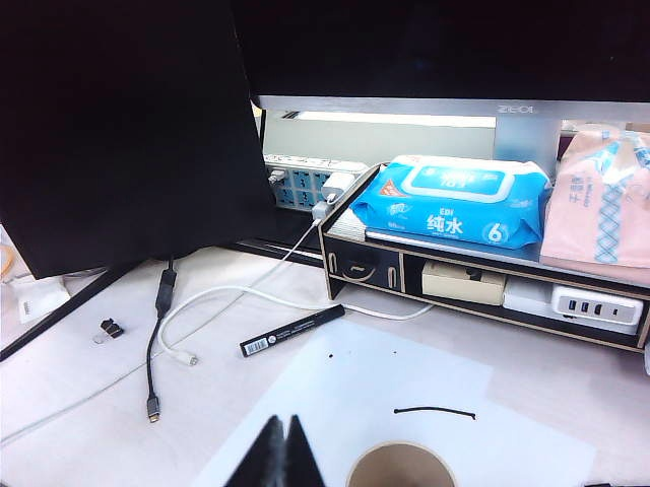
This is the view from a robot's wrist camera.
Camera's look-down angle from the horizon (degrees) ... 33 degrees
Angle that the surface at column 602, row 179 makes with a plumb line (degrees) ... 82 degrees
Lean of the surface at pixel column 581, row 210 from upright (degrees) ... 55 degrees
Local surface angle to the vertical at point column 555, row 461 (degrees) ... 89 degrees
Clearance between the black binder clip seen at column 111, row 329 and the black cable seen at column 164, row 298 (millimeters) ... 39 millimetres
